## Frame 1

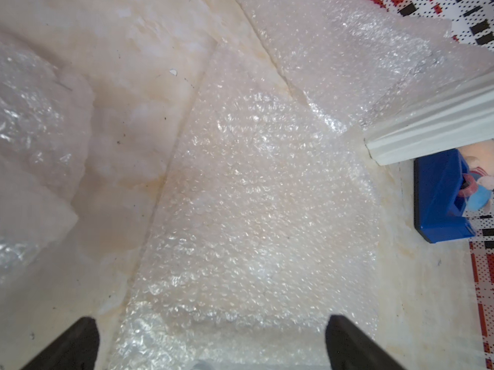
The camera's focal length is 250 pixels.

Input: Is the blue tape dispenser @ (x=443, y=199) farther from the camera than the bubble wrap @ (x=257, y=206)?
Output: yep
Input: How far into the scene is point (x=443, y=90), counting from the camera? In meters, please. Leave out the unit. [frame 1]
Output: 0.365
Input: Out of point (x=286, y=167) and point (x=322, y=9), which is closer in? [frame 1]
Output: point (x=286, y=167)
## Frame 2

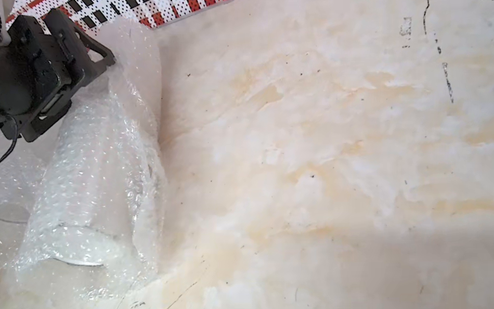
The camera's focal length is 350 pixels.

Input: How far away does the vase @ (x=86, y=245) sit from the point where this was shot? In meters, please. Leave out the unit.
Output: 0.259
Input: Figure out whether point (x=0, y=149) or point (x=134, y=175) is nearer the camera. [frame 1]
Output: point (x=0, y=149)
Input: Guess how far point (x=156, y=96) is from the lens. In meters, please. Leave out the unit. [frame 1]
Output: 0.200
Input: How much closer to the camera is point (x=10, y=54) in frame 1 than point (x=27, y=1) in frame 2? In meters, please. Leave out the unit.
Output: 0.585
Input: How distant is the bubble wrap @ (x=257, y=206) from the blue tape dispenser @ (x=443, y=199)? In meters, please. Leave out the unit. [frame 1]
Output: 0.408
